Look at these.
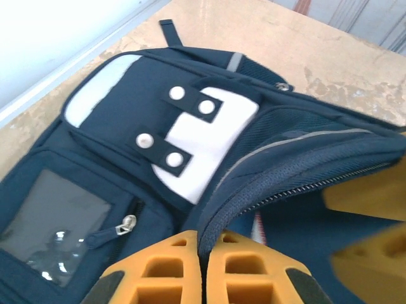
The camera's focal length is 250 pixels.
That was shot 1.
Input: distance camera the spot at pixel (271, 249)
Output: 7.2 cm.
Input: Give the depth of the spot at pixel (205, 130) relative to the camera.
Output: 24.4 cm.
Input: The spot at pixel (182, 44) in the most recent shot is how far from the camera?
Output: 44.9 cm.
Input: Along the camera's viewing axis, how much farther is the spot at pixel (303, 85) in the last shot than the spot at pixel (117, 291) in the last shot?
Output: 36.3 cm.
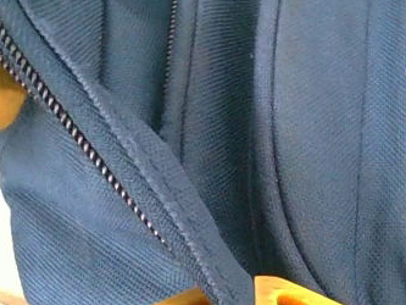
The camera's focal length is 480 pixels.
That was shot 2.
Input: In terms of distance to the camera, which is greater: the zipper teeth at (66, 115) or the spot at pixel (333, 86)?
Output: The spot at pixel (333, 86).
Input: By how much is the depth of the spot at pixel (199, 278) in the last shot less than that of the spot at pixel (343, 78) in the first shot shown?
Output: 35.8 cm.
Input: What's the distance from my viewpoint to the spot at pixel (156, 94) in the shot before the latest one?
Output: 27.5 cm.
